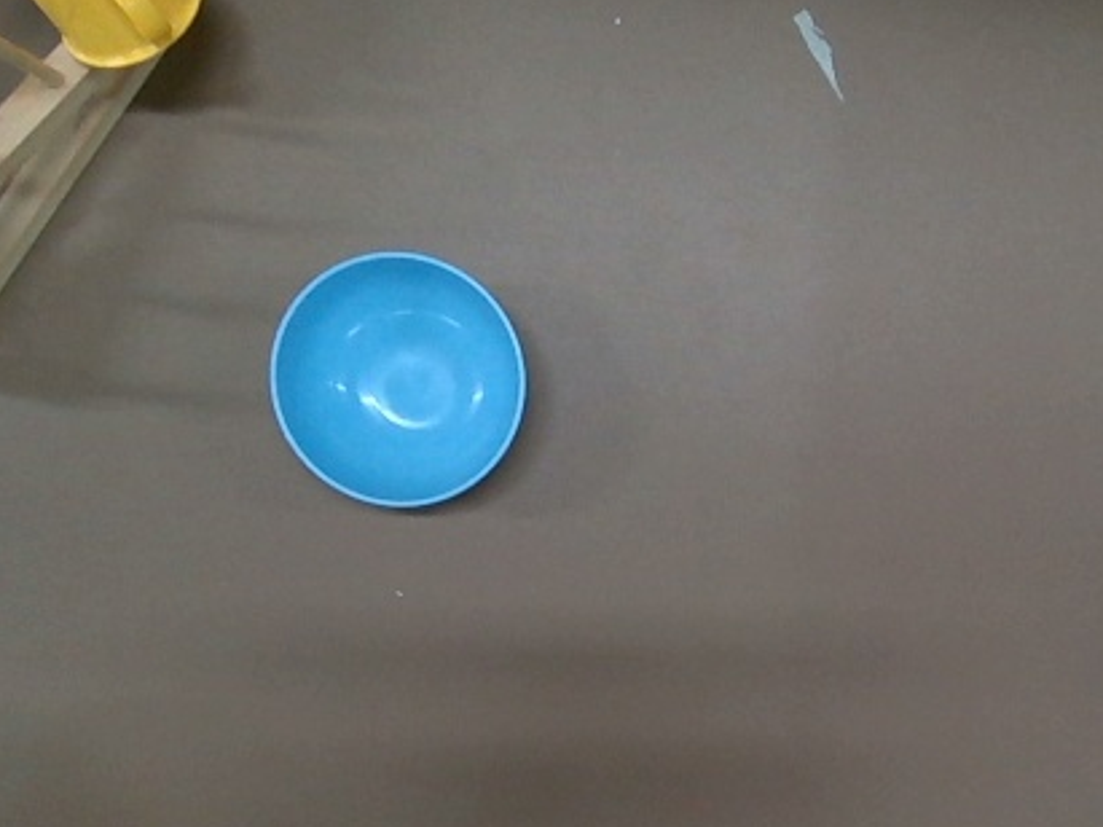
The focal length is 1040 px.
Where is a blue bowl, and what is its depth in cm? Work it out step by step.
Position in the image: (398, 369)
Edge pixels: (398, 253), (398, 506)
Size in pixels = 506 - 253 = 253 px
Actual size ≈ 13.6 cm
Depth = focal length × actual size / size in pixels = 1040 × 13.6 / 253 = 55.9 cm
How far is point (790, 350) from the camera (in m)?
0.61
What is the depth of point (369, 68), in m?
0.58
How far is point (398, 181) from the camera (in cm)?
58.8
